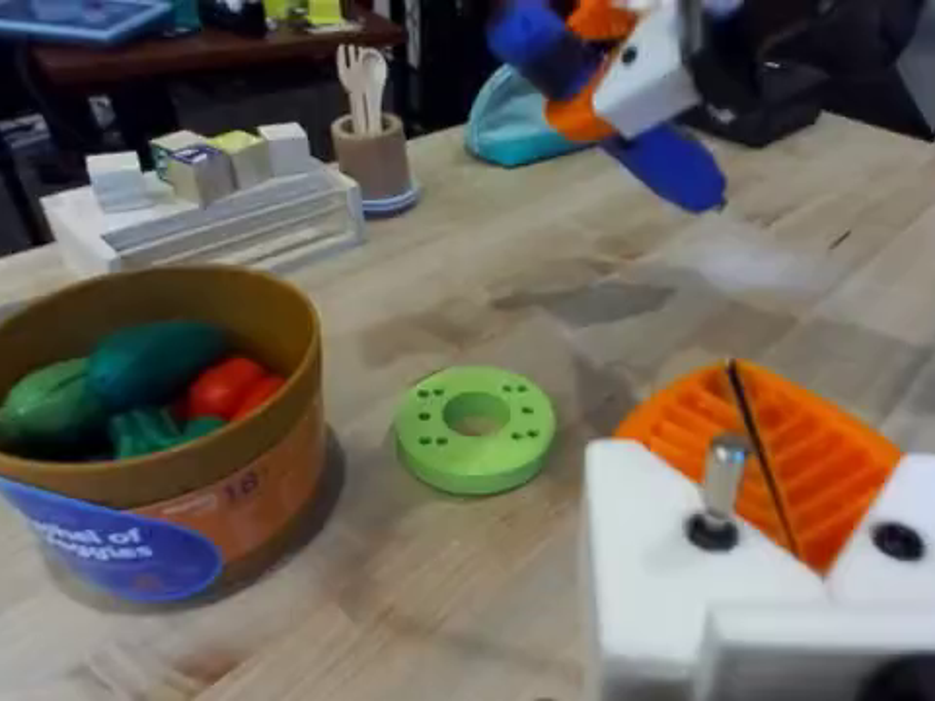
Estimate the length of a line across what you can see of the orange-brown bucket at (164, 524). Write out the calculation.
Actual span ≈ 15.1 cm
Edge pixels: (128, 273), (143, 600)
Apparent span = √((143 − 128)² + (600 − 273)²) = 327 px
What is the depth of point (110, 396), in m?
0.282
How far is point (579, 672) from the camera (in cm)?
29.9
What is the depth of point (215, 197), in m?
0.501
